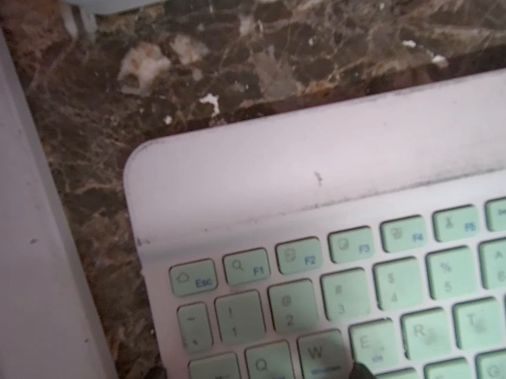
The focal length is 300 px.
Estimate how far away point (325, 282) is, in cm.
8.8
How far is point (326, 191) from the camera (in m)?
0.088
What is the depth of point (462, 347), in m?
0.089
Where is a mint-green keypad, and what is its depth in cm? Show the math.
Location: (453, 276)
Edges: (447, 250), (456, 297)
Size in pixels = √((456 − 447)² + (297 − 250)²) = 48 px
Real size ≈ 1.3 cm
Distance from the camera = focal length × real size / size in pixels = 300 × 1.3 / 48 = 8.1 cm
